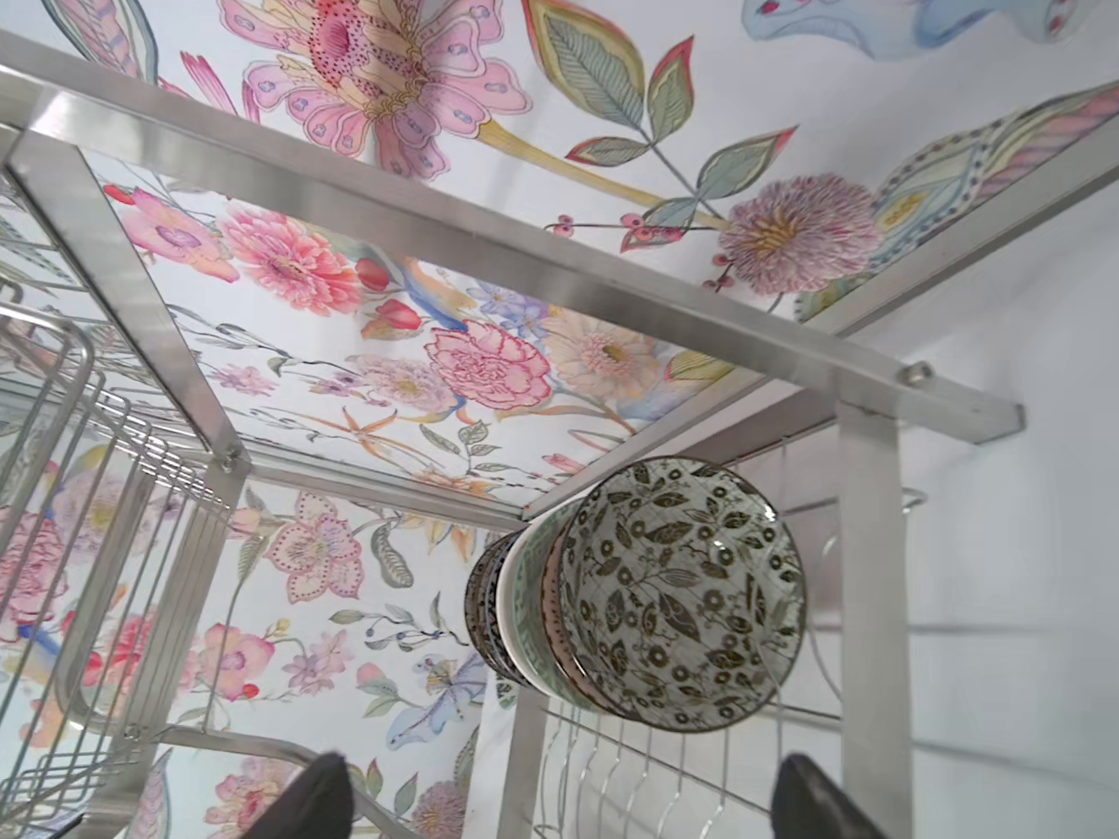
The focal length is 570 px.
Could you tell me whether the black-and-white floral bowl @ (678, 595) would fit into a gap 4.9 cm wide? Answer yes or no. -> No.
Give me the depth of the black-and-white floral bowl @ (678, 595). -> 301 mm or so.
